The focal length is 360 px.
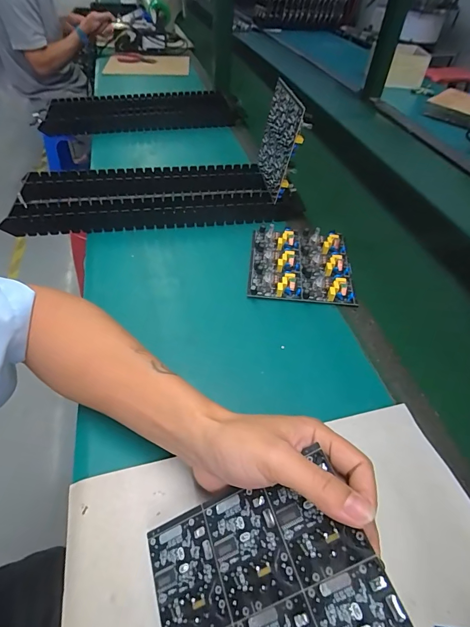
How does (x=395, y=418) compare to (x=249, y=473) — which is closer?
(x=249, y=473)

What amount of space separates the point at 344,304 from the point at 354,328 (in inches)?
1.45

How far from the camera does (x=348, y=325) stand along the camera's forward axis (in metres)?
0.42

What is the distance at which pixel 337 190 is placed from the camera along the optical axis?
2.233 feet

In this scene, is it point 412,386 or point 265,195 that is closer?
point 412,386

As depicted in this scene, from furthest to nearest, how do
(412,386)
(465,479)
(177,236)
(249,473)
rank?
(177,236)
(412,386)
(465,479)
(249,473)

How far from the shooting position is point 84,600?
24.8cm

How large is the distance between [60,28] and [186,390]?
5.892ft

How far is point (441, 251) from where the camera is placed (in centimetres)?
52.0

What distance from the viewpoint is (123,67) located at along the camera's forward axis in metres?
1.14

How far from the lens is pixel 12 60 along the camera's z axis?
137.8 centimetres

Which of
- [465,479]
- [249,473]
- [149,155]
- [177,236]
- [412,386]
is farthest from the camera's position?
[149,155]

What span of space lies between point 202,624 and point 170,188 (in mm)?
549

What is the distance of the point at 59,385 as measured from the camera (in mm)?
332

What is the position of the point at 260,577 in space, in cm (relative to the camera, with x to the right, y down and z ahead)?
(1.6, 16.0, 22.1)

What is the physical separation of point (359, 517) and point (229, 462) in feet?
0.27

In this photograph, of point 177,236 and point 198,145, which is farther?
point 198,145

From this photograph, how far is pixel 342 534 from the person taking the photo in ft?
0.70

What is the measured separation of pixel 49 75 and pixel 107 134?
95.8cm

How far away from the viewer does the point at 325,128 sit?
0.81 m

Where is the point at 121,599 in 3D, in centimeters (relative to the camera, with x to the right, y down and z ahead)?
(-7.8, 19.6, 24.9)

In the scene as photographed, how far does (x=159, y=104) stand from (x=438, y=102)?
27.25 inches

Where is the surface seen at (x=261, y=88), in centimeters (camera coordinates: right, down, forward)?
(7.8, -66.3, 107.2)
